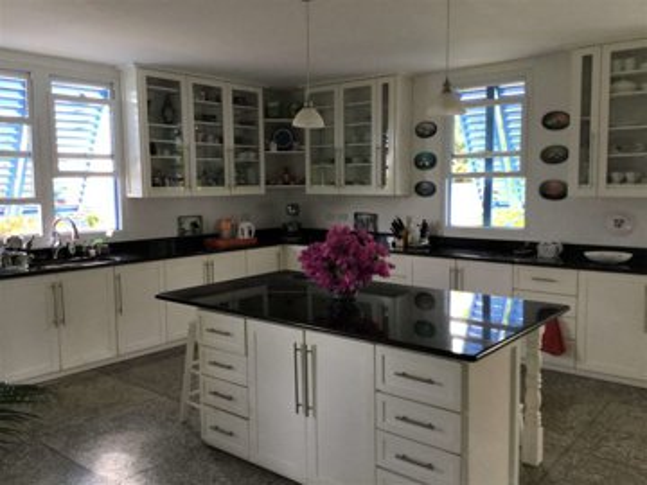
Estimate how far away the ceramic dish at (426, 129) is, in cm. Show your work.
Endpoints: (414, 129), (437, 129)
Real span ~ 24.7 cm
Span in pixels = 437 - 414 = 23 px
Focal length ~ 580 px
Depth = focal length * real span / span in pixels = 580 * 24.7 / 23 = 622.9 cm
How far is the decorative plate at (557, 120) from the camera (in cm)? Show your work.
Endpoints: (541, 120), (570, 120)
Real span ~ 26.7 cm
Span in pixels = 570 - 541 = 29 px
Depth = focal length * real span / span in pixels = 580 * 26.7 / 29 = 534.0 cm
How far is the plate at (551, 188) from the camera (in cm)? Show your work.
Endpoints: (538, 190), (568, 190)
Real span ~ 27.2 cm
Span in pixels = 568 - 538 = 30 px
Depth = focal length * real span / span in pixels = 580 * 27.2 / 30 = 525.9 cm
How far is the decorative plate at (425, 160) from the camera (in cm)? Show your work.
Endpoints: (413, 160), (437, 160)
Real span ~ 24.7 cm
Span in pixels = 437 - 413 = 24 px
Depth = focal length * real span / span in pixels = 580 * 24.7 / 24 = 596.9 cm
